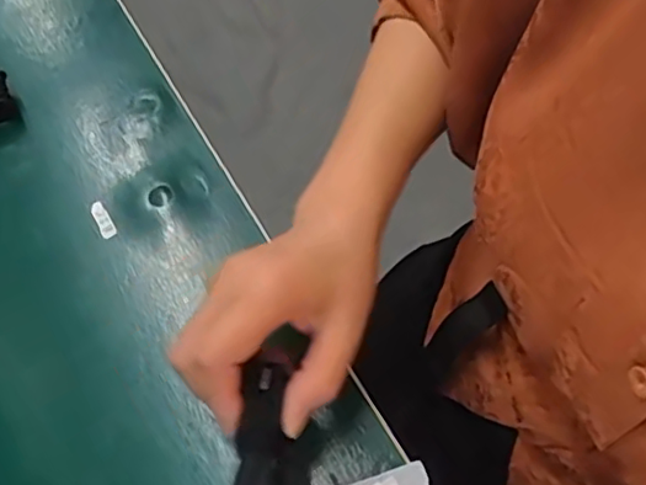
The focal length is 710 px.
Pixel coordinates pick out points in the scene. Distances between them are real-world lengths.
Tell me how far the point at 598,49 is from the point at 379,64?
0.18m

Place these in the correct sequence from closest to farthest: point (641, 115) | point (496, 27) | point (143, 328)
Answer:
point (641, 115)
point (496, 27)
point (143, 328)

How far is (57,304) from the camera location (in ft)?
1.44

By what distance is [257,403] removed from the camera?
32.8 centimetres

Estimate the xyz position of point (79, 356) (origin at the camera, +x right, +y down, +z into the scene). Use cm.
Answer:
(-14.7, 6.8, 42.3)

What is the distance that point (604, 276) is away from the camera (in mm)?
265

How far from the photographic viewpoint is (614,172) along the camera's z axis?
26.1cm

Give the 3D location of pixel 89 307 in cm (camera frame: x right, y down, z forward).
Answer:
(-14.5, 4.0, 43.6)

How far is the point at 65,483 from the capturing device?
1.309 feet

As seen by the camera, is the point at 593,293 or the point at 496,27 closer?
the point at 593,293

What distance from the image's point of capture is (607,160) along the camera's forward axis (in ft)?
0.86

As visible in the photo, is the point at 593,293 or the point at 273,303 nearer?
the point at 593,293

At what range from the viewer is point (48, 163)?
0.48 metres

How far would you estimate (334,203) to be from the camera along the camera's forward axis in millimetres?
371

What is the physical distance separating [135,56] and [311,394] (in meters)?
0.31

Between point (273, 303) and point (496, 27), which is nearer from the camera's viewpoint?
point (273, 303)

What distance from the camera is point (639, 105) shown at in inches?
9.94

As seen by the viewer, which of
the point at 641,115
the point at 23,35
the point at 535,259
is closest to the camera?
the point at 641,115

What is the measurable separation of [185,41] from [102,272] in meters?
1.16

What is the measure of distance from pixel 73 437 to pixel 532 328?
26.6cm

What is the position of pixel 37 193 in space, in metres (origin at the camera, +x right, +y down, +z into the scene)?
(-0.191, -0.033, 0.471)

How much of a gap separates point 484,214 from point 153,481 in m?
0.23
